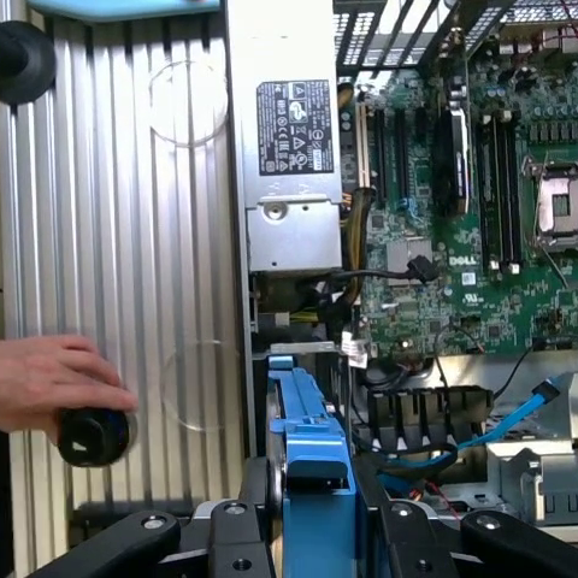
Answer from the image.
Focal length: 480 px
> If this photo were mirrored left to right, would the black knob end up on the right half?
yes
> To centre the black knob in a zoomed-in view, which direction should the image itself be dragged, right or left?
right
